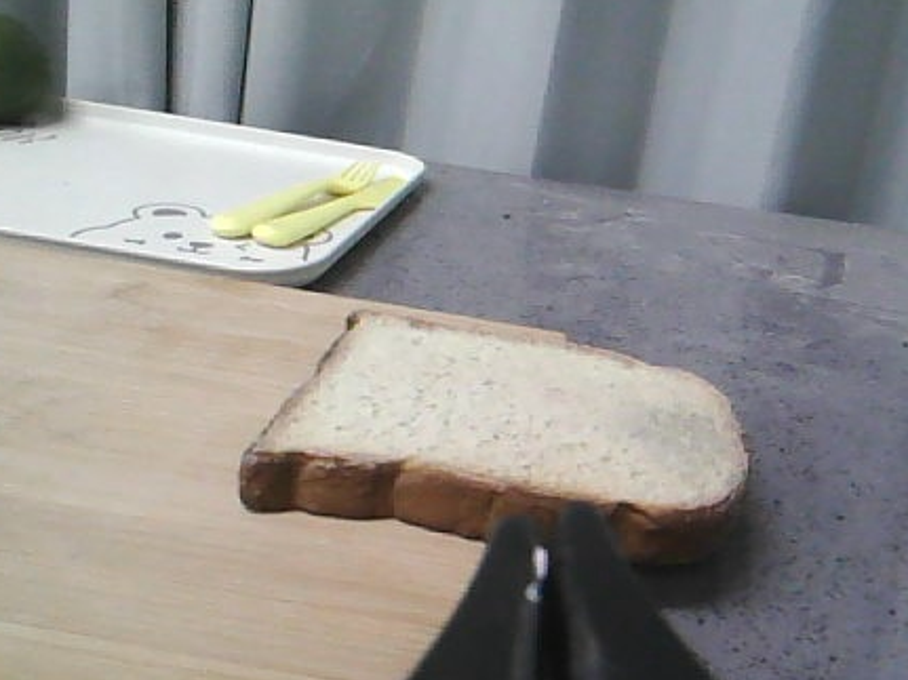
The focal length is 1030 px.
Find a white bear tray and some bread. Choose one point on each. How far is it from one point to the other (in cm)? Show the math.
White bear tray: pixel (106, 177), depth: about 60.0 cm
Bread: pixel (443, 426), depth: about 30.8 cm
Gap in the image plane: about 24.6 cm
Depth gap = 60.0 - 30.8 = 29.2 cm
Total distance = sqrt(gap in the image plane^2 + depth gap^2) = sqrt(24.6^2 + 29.2^2) = 38.2 cm
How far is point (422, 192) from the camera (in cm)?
67.7
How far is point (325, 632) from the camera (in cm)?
23.7
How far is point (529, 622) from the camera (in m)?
0.089
